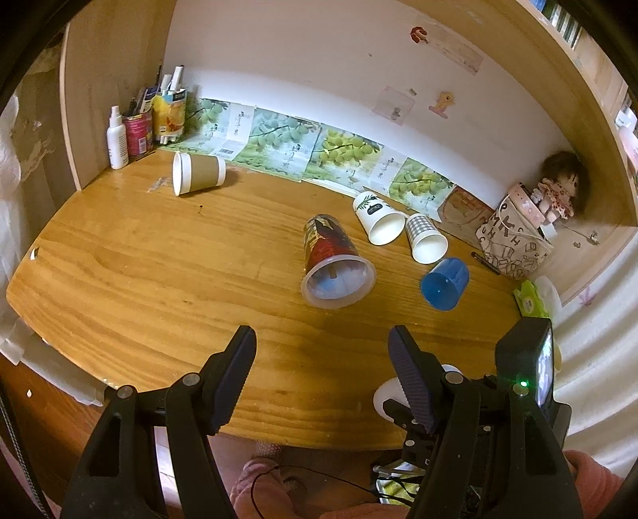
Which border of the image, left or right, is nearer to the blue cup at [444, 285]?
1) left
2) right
2) right
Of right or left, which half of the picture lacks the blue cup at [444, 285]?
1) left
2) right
1) left
